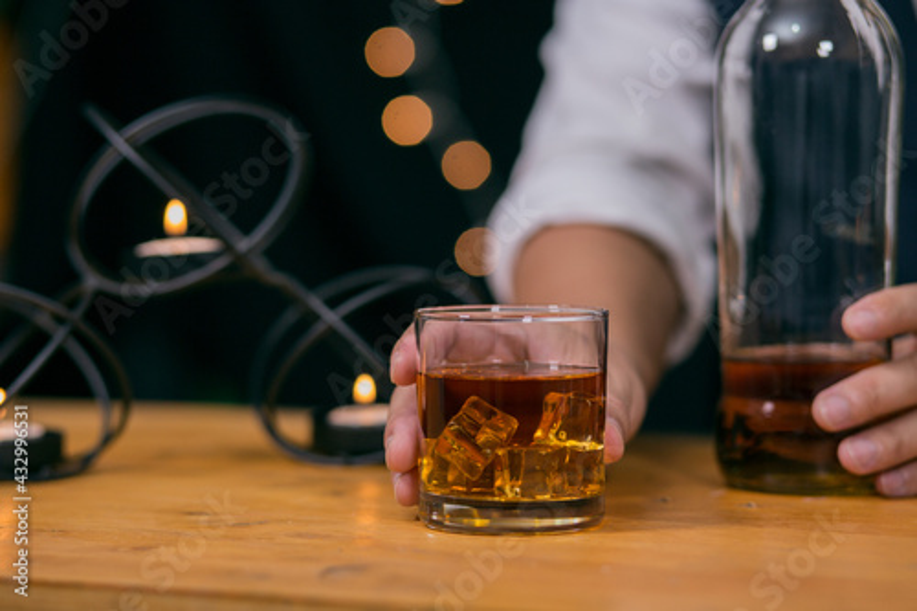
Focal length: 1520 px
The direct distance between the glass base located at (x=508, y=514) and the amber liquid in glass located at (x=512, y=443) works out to 1.1 inches.
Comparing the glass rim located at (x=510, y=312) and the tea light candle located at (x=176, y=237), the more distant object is the tea light candle.
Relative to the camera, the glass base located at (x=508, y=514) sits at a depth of 23.0 inches.
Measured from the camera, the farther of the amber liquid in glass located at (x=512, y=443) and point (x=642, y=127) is point (x=642, y=127).
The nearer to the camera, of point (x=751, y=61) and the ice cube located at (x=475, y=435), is the ice cube located at (x=475, y=435).
